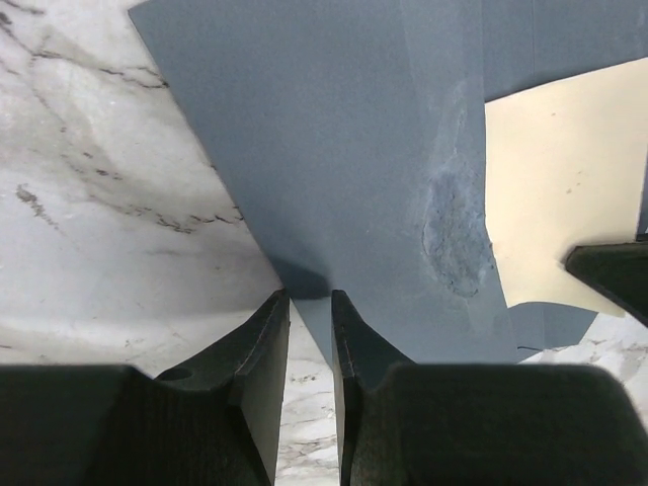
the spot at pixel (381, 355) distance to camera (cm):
8.4
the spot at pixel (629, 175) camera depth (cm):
16.1
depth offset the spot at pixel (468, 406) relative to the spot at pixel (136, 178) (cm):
-8.2
